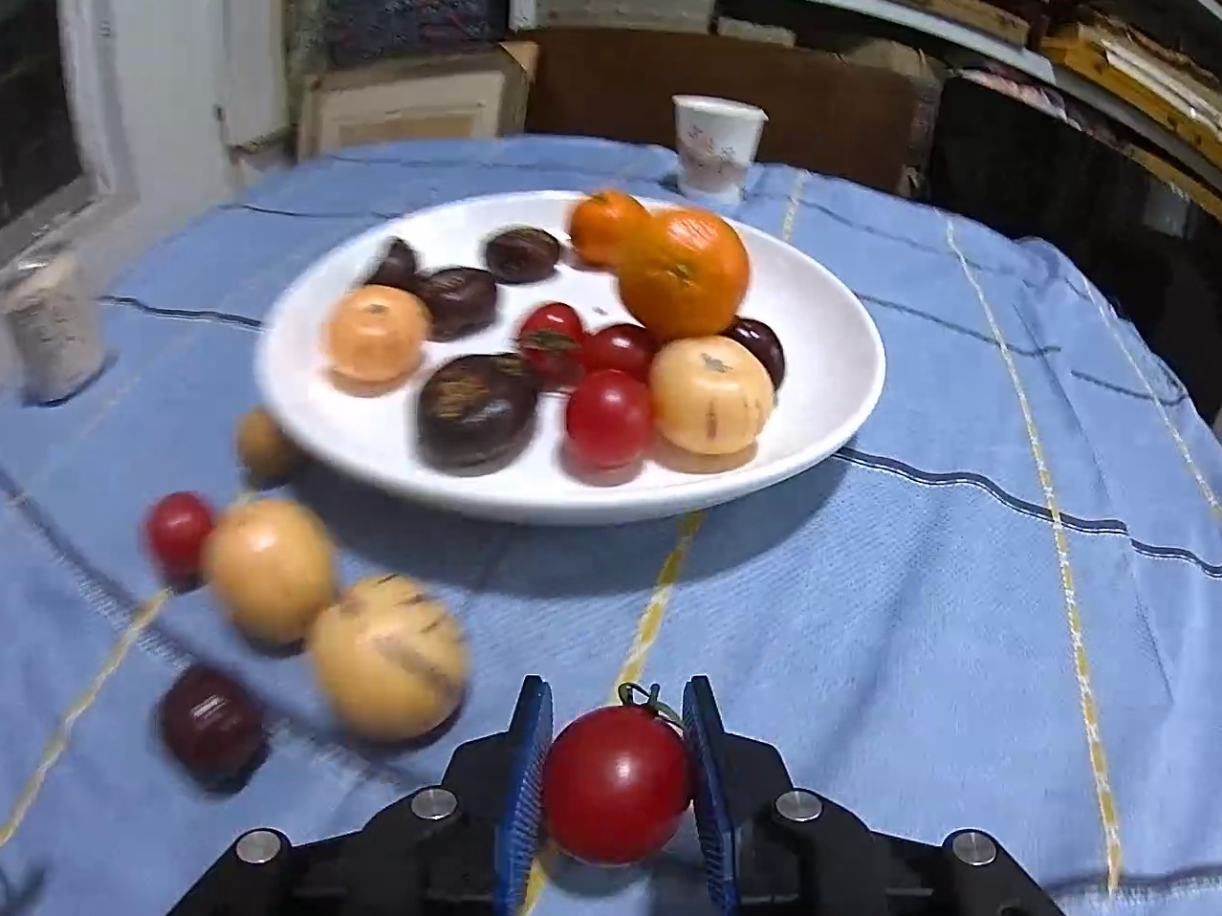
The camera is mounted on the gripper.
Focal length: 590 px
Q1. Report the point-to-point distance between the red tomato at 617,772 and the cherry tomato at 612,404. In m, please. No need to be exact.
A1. about 0.11 m

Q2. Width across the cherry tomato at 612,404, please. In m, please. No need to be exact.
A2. about 0.03 m

